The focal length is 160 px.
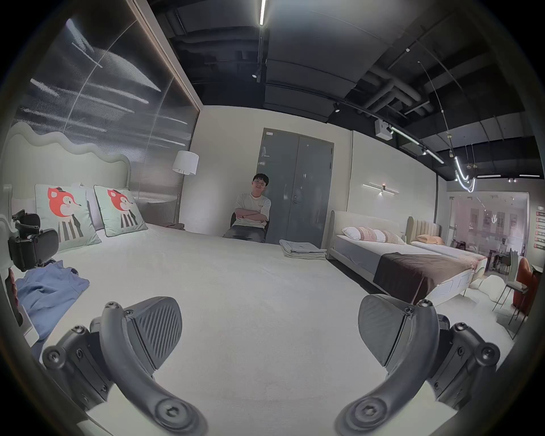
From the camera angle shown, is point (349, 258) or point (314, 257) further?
point (349, 258)

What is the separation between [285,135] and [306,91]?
0.969 metres

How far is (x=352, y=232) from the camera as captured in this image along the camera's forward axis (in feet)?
8.387

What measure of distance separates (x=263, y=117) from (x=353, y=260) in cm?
296.0

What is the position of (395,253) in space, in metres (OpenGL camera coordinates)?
(1.433, -0.408, -1.500)

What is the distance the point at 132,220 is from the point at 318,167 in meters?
2.983

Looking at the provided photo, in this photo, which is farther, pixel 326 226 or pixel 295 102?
pixel 326 226

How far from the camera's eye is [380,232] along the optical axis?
263.0cm

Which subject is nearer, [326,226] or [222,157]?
[222,157]

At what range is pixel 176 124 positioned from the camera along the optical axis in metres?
2.008

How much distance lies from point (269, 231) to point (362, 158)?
2513 millimetres

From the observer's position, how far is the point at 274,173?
9.387 ft

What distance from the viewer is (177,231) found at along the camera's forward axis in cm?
121.9

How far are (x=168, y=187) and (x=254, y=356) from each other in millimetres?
2671

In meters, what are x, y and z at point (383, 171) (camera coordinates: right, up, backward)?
(2.554, 1.090, -3.057)

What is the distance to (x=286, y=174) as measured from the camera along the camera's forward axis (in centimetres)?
288.8

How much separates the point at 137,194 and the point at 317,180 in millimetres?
2916

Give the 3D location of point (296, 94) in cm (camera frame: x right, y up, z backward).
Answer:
(39.5, 207.8, -216.0)

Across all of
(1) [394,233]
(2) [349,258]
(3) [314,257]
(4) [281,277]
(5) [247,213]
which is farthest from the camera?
(1) [394,233]

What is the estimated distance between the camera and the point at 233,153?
2744 millimetres

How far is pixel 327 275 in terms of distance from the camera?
2.561ft

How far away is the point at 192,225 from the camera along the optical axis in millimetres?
2711

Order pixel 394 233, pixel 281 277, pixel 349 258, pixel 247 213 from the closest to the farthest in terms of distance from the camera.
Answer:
pixel 281 277 < pixel 247 213 < pixel 349 258 < pixel 394 233
